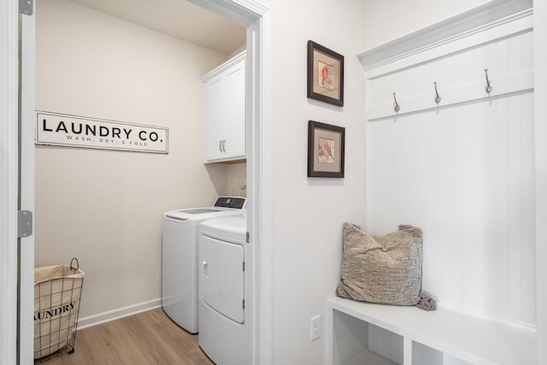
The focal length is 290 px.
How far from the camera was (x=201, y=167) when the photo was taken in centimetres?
318

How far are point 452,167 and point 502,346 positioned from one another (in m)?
0.86

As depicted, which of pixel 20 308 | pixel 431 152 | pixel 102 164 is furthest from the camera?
pixel 102 164

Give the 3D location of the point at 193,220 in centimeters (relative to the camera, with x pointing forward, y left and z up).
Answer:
(225, 63, -30)

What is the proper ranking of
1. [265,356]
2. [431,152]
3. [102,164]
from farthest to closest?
[102,164]
[431,152]
[265,356]

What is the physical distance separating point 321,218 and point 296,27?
3.48ft

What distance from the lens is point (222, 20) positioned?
2.62 m

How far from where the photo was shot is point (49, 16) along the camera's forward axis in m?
2.30

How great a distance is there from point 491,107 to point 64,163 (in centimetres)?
300

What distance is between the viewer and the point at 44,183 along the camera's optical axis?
228 cm

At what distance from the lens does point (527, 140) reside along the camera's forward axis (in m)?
1.33

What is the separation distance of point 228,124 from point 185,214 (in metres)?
0.94

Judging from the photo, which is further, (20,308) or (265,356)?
(265,356)

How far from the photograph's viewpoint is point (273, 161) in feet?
4.68

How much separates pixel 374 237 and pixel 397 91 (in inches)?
37.4

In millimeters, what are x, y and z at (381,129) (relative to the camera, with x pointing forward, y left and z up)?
(1908, -723, 354)

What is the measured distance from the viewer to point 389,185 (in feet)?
6.14

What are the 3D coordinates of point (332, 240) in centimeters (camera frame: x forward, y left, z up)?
(173, -36, -35)

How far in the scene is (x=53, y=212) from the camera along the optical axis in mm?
2314

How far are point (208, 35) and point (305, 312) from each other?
273 centimetres

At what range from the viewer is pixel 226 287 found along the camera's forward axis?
1769mm

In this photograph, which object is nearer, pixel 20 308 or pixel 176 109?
pixel 20 308

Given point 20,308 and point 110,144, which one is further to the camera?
point 110,144
